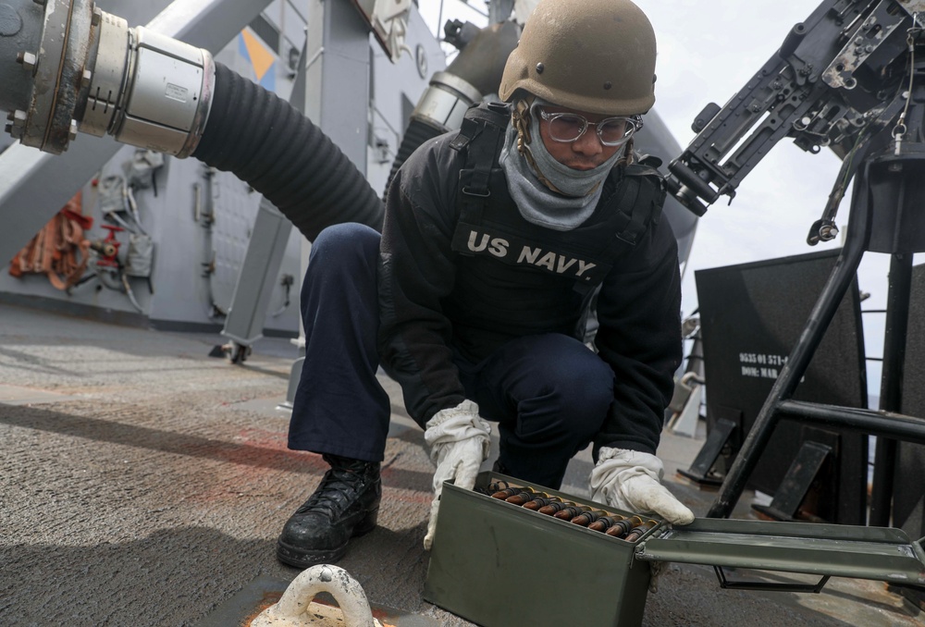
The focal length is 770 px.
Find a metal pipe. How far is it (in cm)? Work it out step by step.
Position in the image: (798, 352)
Endpoints: (721, 516), (868, 164)
Size in the image = sqrt((868 - 721)^2 + (516 - 164)^2) = 381 px
True size ≈ 66.0 cm
Distance from the camera = focal length * true size / size in the image = 770 * 66.0 / 381 = 133.4 cm
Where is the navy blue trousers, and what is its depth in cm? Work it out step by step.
Position in the image: (502, 385)
Endpoints: (305, 332), (599, 426)
Size in the image = sqrt((599 - 305)^2 + (426 - 332)^2) = 309 px
True size ≈ 49.1 cm
Distance from the camera = focal length * true size / size in the image = 770 * 49.1 / 309 = 122.4 cm
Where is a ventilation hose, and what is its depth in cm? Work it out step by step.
Position in the image: (284, 157)
Endpoints: (212, 102), (380, 229)
Size in the image = sqrt((380 - 212)^2 + (229 - 102)^2) = 211 px
True size ≈ 44.6 cm
Distance from the camera = focal length * true size / size in the image = 770 * 44.6 / 211 = 162.8 cm
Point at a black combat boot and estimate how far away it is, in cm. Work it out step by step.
Position in the image: (332, 514)
Endpoints: (289, 565), (376, 461)
Size in the image = sqrt((376 - 289)^2 + (565 - 461)^2) = 136 px
True size ≈ 20.1 cm
Distance from the camera = focal length * true size / size in the image = 770 * 20.1 / 136 = 113.8 cm
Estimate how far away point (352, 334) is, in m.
1.206
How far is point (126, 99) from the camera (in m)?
1.417
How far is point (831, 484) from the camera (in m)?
1.673
